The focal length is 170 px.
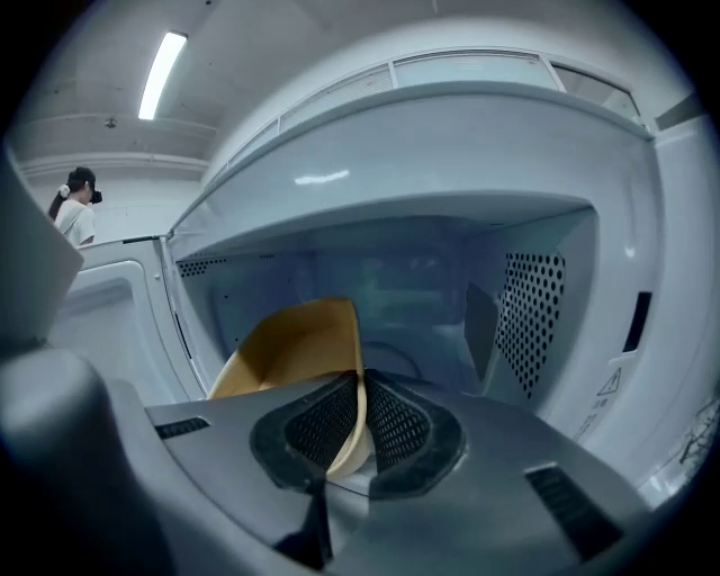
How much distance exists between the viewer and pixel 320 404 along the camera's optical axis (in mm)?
69

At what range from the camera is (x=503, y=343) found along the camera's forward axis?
94 millimetres

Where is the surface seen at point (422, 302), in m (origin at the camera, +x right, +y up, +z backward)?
(0.114, -0.029, -0.307)

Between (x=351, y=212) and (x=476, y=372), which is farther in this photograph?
(x=476, y=372)

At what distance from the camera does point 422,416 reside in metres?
0.056

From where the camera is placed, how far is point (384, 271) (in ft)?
1.064

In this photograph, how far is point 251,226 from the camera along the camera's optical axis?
0.065 meters

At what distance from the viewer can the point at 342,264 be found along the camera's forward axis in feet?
1.153

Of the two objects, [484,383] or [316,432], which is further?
[484,383]

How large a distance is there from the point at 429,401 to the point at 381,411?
0.105 feet

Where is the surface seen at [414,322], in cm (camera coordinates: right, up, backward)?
(10.5, -7.0, -32.2)

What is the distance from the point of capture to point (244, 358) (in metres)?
0.141

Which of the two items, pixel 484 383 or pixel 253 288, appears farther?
pixel 253 288

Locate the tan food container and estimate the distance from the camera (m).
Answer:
(296, 347), 0.177 m

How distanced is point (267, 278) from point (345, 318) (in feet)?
0.536

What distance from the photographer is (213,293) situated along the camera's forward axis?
0.550 feet

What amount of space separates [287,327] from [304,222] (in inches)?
6.16
